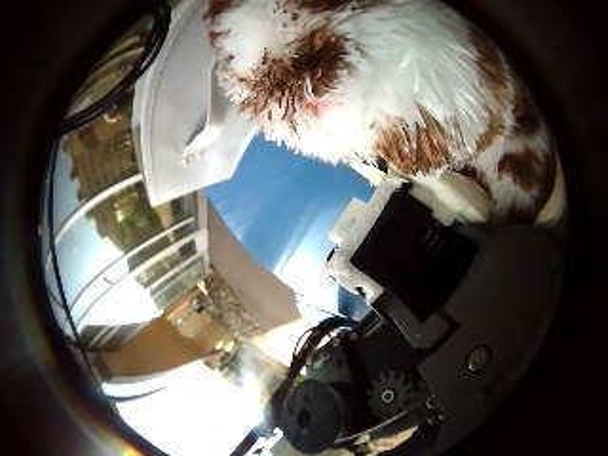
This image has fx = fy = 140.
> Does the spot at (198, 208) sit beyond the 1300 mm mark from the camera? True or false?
true
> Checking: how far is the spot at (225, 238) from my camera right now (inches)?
approx. 86.3 in
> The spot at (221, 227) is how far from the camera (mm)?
approx. 2096 mm
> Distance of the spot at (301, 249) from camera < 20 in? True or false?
true
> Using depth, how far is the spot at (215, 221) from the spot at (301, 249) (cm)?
approx. 235.2 cm
